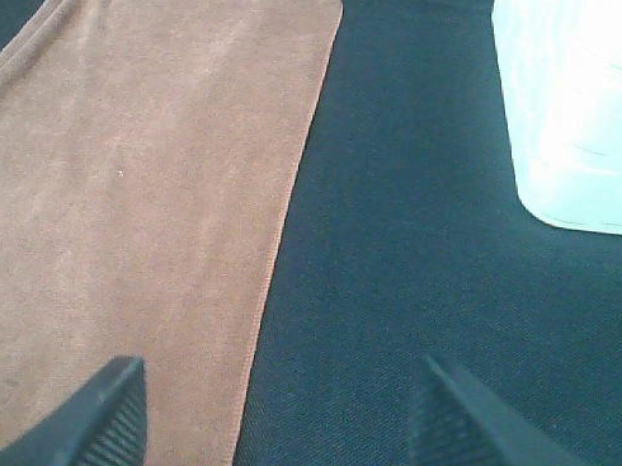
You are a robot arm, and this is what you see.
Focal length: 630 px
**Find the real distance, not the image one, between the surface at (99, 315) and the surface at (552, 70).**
33.1 centimetres

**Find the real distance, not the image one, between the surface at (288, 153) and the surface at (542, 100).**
19.3 centimetres

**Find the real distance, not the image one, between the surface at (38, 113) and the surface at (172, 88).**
11.6 centimetres

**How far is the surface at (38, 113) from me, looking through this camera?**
53.4 centimetres

